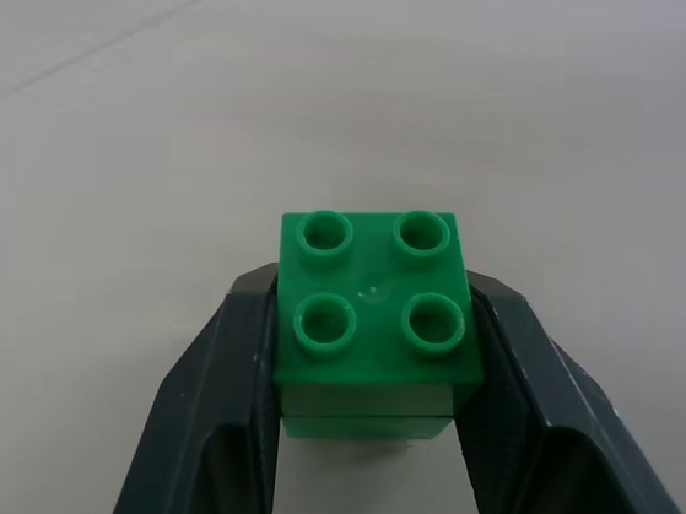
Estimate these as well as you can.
Q: Compute the depth of pixel (x=262, y=504) in camera coordinates. Give it in m. Leave out the unit.
A: 0.065
Q: distance from camera to pixel (x=421, y=333)? Give it in m. Leave out the unit.
A: 0.076
Q: Where in the image do you see the green cube, and how far from the camera (in m)? Answer "NOT_FOUND" if you can't see it.
A: (x=373, y=319), 0.075 m
